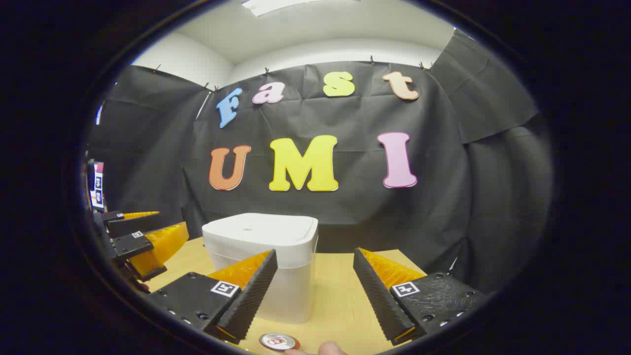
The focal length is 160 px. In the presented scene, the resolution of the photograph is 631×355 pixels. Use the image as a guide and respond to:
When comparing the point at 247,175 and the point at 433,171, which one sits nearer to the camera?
the point at 433,171

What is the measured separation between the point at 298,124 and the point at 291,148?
161 mm

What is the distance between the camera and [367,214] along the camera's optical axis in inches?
26.25

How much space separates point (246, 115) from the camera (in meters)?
0.862

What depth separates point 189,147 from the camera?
86.4cm

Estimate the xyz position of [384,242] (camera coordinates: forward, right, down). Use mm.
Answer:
(669, 326, 328)

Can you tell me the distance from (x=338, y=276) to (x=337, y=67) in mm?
1327

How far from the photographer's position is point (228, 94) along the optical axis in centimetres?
92.4

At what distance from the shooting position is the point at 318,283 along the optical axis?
0.442 metres

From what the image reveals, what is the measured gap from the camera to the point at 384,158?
2.180 feet

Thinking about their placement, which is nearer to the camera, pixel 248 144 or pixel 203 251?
pixel 203 251

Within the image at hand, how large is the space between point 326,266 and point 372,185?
44.3 centimetres

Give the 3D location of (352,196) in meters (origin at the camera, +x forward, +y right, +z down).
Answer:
(0.685, 0.157, 0.067)

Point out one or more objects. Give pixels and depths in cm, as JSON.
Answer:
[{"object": "wooden table", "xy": [335, 295], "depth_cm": 36.7}]

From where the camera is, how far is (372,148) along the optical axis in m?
0.690

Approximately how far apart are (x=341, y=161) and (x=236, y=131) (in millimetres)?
689

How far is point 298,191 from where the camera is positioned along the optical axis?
0.746 metres
